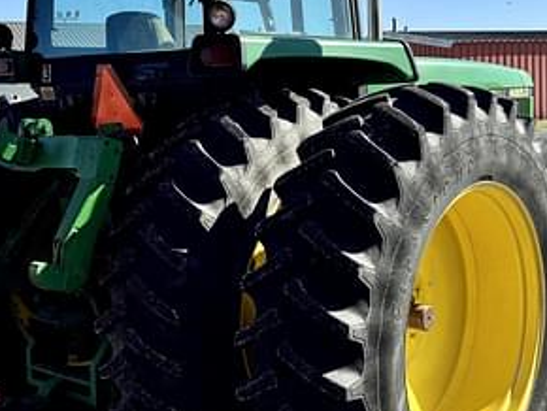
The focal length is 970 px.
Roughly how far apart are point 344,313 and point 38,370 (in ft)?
5.76

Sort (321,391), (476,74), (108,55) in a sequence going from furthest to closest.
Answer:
(476,74)
(108,55)
(321,391)

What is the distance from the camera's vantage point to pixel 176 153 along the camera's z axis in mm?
3294

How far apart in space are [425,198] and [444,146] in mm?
205

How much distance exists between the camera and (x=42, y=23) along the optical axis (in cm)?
460

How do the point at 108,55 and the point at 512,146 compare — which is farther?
the point at 108,55

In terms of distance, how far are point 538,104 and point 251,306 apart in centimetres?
3404

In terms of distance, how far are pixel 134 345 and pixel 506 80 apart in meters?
3.90

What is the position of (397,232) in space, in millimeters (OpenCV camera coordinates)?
(380, 83, 2983)

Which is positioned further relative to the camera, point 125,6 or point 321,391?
point 125,6

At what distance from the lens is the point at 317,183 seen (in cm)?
297

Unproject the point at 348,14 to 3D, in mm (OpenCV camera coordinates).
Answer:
(356, -915, 4594)

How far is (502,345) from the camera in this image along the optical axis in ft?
12.6

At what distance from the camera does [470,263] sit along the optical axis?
3.90m

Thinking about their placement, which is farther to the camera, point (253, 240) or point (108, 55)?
point (108, 55)

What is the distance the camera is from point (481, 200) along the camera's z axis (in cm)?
363

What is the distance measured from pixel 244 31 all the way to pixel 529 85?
3.28 m

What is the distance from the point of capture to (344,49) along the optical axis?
3911 mm

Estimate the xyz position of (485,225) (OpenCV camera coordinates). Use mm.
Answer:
(827, 76, 3768)

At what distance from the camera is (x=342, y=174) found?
3003mm

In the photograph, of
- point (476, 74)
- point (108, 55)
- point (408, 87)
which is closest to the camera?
point (408, 87)

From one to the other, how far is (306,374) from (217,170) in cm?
73

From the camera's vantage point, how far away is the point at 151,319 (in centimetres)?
316
